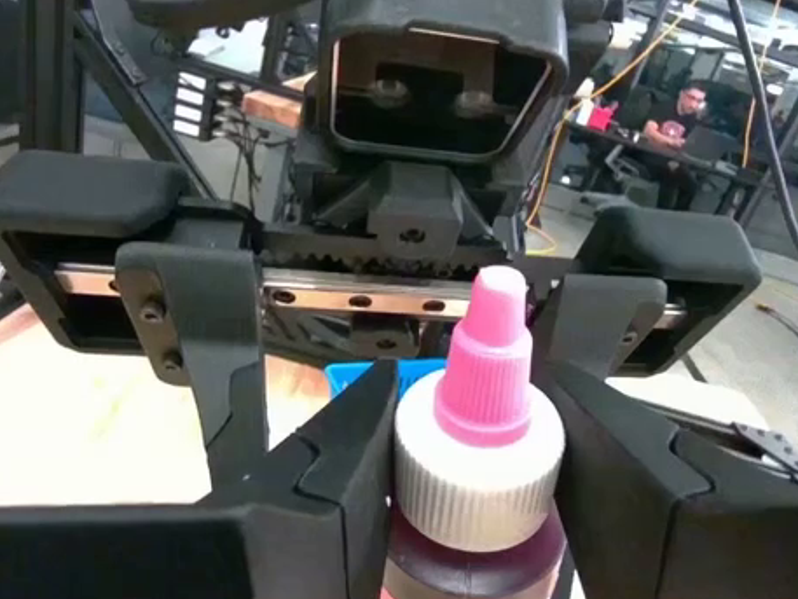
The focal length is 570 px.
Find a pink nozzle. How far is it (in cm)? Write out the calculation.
Pixel: (482, 407)
Opposite edges: (481, 446), (486, 268)
Size in pixels = √((486 - 481)² + (446 - 268)²) = 178 px
Real size ≈ 2.5 cm
Distance = focal length · real size / size in pixels = 570 · 2.5 / 178 = 8.0 cm
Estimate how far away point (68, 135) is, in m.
0.441
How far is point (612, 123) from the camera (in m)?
3.778
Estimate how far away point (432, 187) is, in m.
0.132
